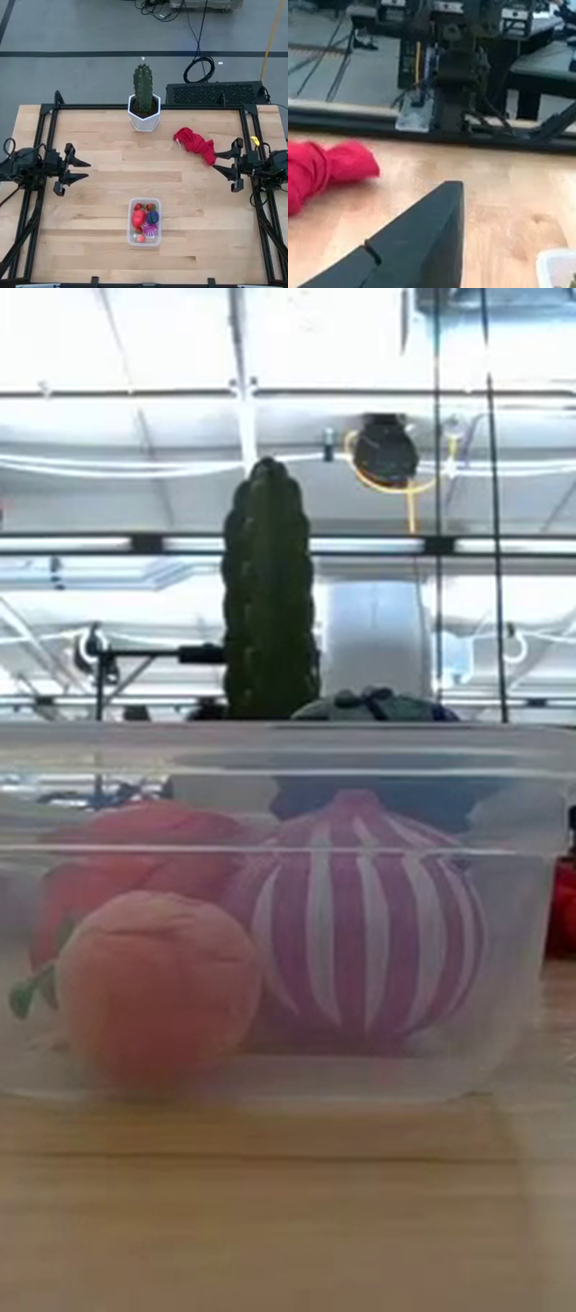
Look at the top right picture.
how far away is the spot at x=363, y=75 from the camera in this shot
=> Somewhere near 158.0 in.
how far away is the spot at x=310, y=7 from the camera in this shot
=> Somewhere near 201.7 in.
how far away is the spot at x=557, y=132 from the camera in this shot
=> Somewhere near 32.6 in.
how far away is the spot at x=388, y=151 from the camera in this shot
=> Somewhere near 29.5 in.
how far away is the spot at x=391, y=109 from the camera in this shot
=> Somewhere near 36.1 in.
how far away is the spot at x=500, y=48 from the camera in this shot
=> Somewhere near 44.7 in.
